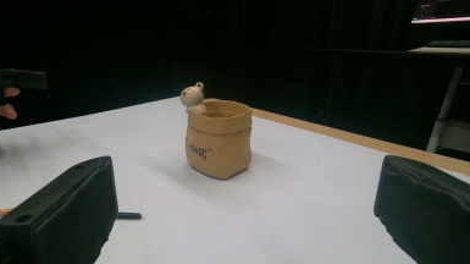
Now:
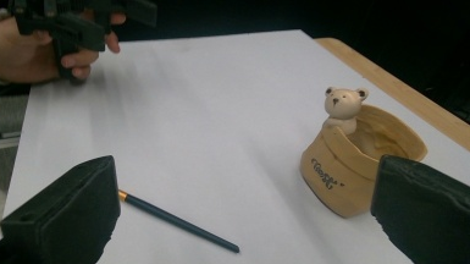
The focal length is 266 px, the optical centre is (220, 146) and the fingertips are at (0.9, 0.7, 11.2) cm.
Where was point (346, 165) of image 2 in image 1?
[206, 133]
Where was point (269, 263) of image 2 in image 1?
[168, 217]
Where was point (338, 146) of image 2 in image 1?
[197, 122]
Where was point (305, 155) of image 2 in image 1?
[186, 148]
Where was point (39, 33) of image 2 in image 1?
out of view
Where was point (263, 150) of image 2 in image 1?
[157, 161]
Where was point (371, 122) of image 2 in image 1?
[222, 112]
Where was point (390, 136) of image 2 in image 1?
[234, 114]
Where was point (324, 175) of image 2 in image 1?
[198, 150]
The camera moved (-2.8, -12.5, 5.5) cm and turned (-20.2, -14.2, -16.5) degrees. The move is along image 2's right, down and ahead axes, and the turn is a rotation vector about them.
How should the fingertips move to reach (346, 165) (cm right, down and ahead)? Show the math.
Same point in image 1: (206, 133)
Lens distortion: small
With the camera's turn undone = (206, 133) rotated by (20.2, 14.2, 16.5) degrees = (294, 39)
Disparity in y = 39 − 165 = -126 px
Pixels from centre = 39 − 146 = -107 px
Depth = (focal length × move down − pixels from centre × move ahead) ÷ disparity = (266 × (-12.5) − (-107) × 5.5) ÷ (-126) = (-3325 − (-588.5)) ÷ (-126) = -2736.5 ÷ (-126) = 21.7 cm
Right of the camera = (x − centre x) × depth ÷ focal length = (346 − 220) × 21.7 ÷ 266 = 10.3 cm
Down from the camera = (y − centre y) × depth ÷ focal length = (165 − 146) × 21.7 ÷ 266 = 1.6 cm
Offset = (right, down, depth) − fingertips = (10.3, 1.6, 21.7) − (0.9, 0.7, 11.2) = (9.4, 0.9, 10.5) cm
Between the fingers? no
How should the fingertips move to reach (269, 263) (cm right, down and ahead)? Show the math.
Same point in image 1: (168, 217)
Lens distortion: small
With the camera's turn undone = (168, 217) rotated by (20.2, 14.2, 16.5) degrees = (231, 114)
Disparity in y = 114 − 263 = -149 px
Pixels from centre = 114 − 146 = -32 px
Depth = (focal length × move down − pixels from centre × move ahead) ÷ disparity = (266 × (-12.5) − (-32) × 5.5) ÷ (-149) = (-3325 − (-176)) ÷ (-149) = -3149 ÷ (-149) = 21.1 cm
Right of the camera = (x − centre x) × depth ÷ focal length = (269 − 220) × 21.1 ÷ 266 = 3.9 cm
Down from the camera = (y − centre y) × depth ÷ focal length = (263 − 146) × 21.1 ÷ 266 = 9.3 cm
Offset = (right, down, depth) − fingertips = (3.9, 9.3, 21.1) − (0.9, 0.7, 11.2) = (3.0, 8.6, 9.9) cm
Between the fingers? no
